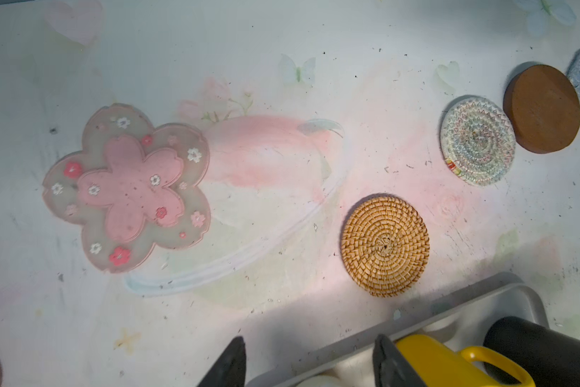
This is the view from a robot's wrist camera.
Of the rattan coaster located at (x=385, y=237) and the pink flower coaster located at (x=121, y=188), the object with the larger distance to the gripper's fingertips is the pink flower coaster.
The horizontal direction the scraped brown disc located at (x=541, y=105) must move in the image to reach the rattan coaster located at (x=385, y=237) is left.
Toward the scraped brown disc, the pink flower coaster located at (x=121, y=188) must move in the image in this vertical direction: up.
